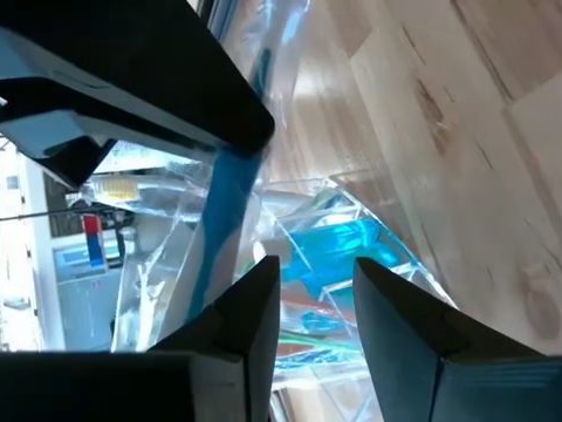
Depth-wise, which is further back, the spot at <454, 206> or the spot at <45, 206>?
the spot at <45, 206>
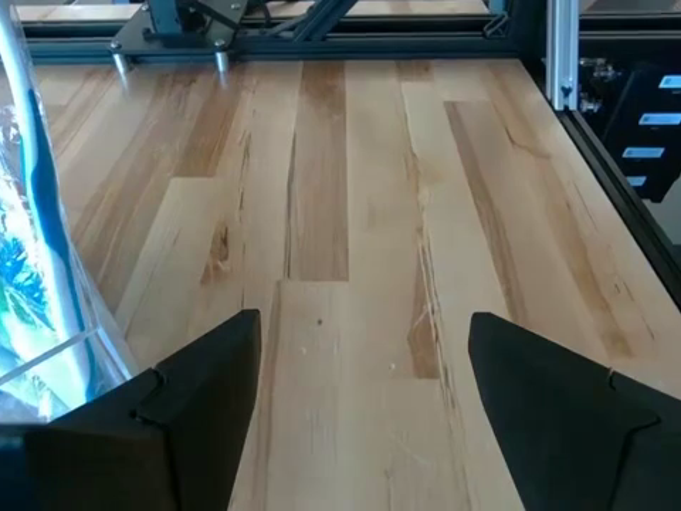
Depth-wise, which is further back, the spot at <240, 97> or the spot at <656, 233>?
the spot at <240, 97>
